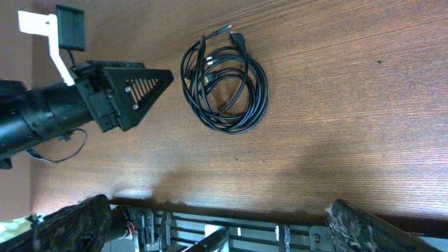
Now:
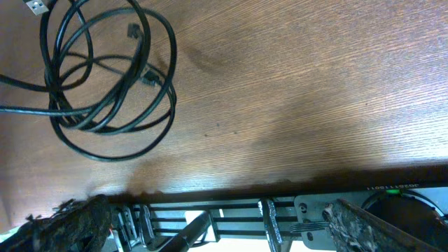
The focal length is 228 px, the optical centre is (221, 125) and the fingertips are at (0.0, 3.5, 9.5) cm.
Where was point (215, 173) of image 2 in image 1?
[239, 194]
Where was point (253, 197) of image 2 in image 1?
[271, 222]
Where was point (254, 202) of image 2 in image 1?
[271, 226]
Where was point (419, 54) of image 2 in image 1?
[432, 122]
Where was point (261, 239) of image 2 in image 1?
out of view
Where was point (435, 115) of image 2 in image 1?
[443, 176]
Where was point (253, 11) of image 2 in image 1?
[295, 64]
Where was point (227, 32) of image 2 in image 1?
[270, 77]
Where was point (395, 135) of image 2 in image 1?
[407, 187]
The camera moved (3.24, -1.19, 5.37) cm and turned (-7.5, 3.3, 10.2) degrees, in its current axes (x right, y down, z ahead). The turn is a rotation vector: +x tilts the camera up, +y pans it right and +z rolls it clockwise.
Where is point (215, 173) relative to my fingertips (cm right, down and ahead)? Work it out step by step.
In image 1: (239, 194)
Lens distortion: small
Corrected for the turn = (239, 194) rotated by (7.5, -3.3, -10.2) degrees = (234, 159)
Disparity in x = 234 - 215 = 19 px
Pixels from centre = 234 - 221 = 13 px
Depth = (focal length · move right - pixels from centre · move ahead) / disparity = (228 · 3.24 - 13 · 5.37) / 19 = (738.72 - 69.81) / 19 = 668.91 / 19 = 35.2 cm
Right of the camera = (x - centre x) · depth / focal length = (215 - 221) · 35.2 / 228 = -0.9 cm
Down from the camera = (y - centre y) · depth / focal length = (173 - 125) · 35.2 / 228 = 7.4 cm
Offset = (right, down, depth) - fingertips = (-0.9, 7.4, 35.2) - (0.0, 3.5, 9.5) = (-0.9, 3.9, 25.7) cm
Between the fingers? no
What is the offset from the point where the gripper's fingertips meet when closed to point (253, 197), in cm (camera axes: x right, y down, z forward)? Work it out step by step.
In image 1: (271, 222)
Lens distortion: small
Corrected for the turn = (271, 222) rotated by (7.5, -3.3, -10.2) degrees = (269, 179)
Disparity in y = 179 - 197 = -18 px
Pixels from centre = 179 - 125 = 54 px
Depth = (focal length · move down - pixels from centre · move ahead) / disparity = (228 · (-1.19) - 54 · 5.37) / (-18) = (-271.32 - 289.98) / (-18) = -561.3 / (-18) = 31.2 cm
Right of the camera = (x - centre x) · depth / focal length = (253 - 221) · 31.2 / 228 = 4.4 cm
Down from the camera = (y - centre y) · depth / focal length = (197 - 125) · 31.2 / 228 = 9.9 cm
Offset = (right, down, depth) - fingertips = (4.4, 9.9, 31.2) - (0.0, 3.5, 9.5) = (4.4, 6.4, 21.7) cm
Between the fingers? no
